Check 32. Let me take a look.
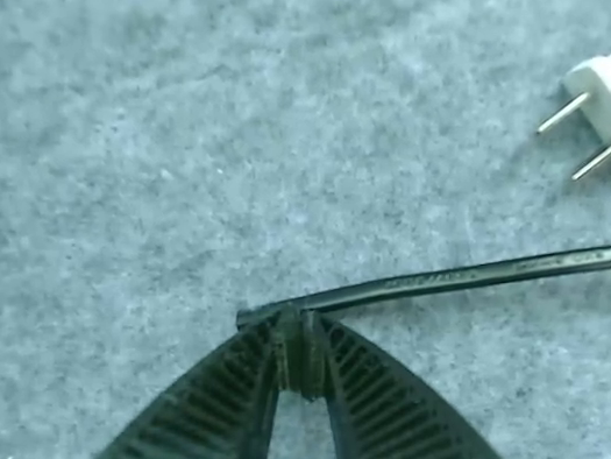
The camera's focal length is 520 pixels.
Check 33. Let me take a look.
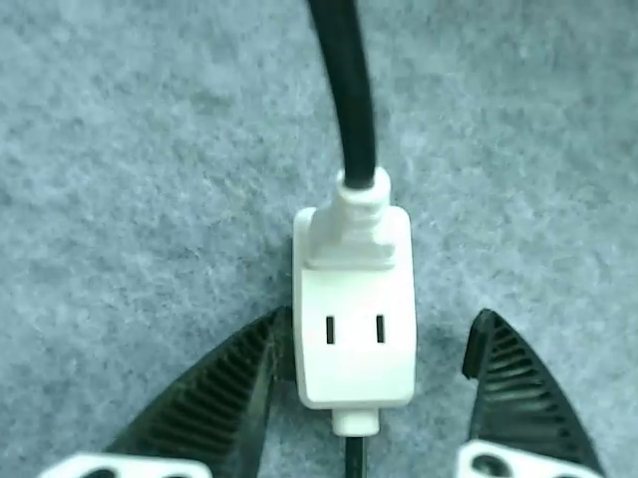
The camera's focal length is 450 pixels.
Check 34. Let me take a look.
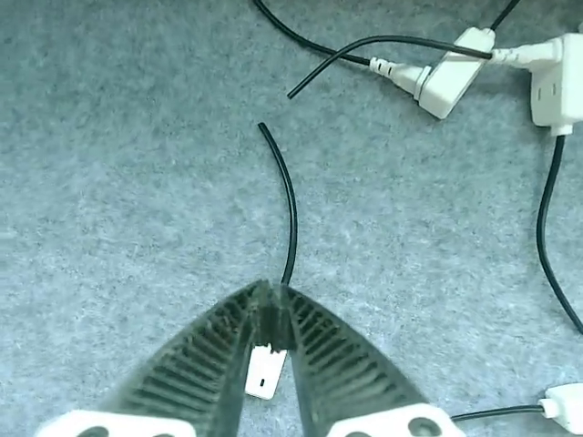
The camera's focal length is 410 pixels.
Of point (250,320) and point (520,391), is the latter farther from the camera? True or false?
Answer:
true
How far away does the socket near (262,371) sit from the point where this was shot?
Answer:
approximately 10.0 inches
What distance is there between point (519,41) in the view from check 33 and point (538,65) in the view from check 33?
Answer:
approximately 0.4 inches
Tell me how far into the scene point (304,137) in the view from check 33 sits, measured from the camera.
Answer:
approximately 5.4 inches
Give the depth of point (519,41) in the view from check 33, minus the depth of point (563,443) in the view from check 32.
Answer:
1.1 inches
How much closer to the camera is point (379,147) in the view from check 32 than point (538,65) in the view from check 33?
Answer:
1.2 inches
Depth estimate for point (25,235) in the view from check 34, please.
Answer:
approximately 11.6 inches
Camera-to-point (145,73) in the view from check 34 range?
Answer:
approximately 11.5 inches
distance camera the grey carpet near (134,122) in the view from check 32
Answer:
approximately 4.9 inches
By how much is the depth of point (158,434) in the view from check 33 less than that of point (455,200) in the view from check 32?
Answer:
1.5 inches
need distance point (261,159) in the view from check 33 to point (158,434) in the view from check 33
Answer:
approximately 3.2 inches
